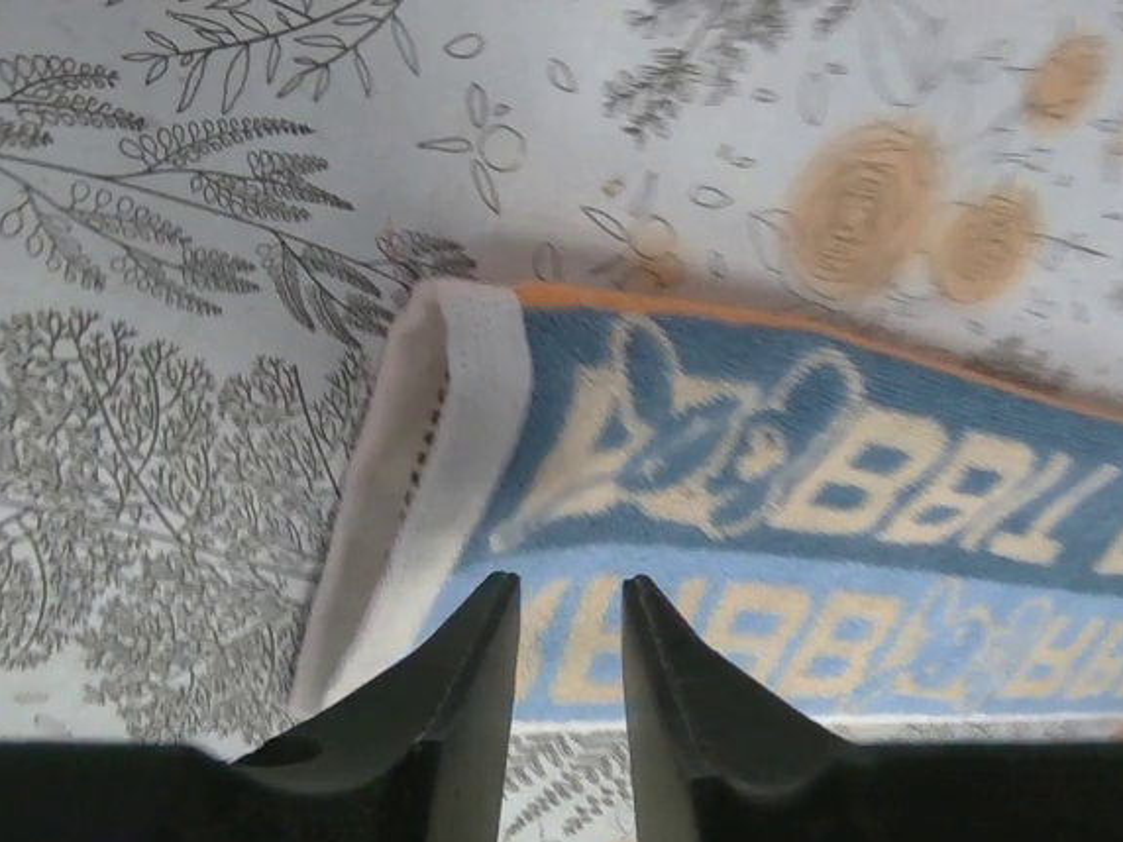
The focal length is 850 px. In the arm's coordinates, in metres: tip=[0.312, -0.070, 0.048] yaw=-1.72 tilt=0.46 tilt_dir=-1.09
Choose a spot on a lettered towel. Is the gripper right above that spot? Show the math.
Lettered towel: pixel (951, 548)
Spot straight below the gripper: (512, 491)
Offset right in the image ≈ 0.137 m
Offset up in the image ≈ -0.060 m
Image right, in the arm's axes = (cos(yaw), sin(yaw)) = (cos(-1.72), sin(-1.72)) = (-0.149, -0.989)
Image up, in the arm's axes = (-sin(yaw), cos(yaw)) = (0.989, -0.149)
Move = offset right × image right + offset up × image up = 0.137 × (-0.149, -0.989) + (-0.060) × (0.989, -0.149) = (-0.080, -0.127) m
Target = tip + move = (0.312, -0.070) + (-0.080, -0.127) = (0.232, -0.197) m
Length of the move = √((-0.080)² + (-0.127)²) = 0.150 m
Lined up (within 0.02 m)? 0.150 ≥ 0.02, so no
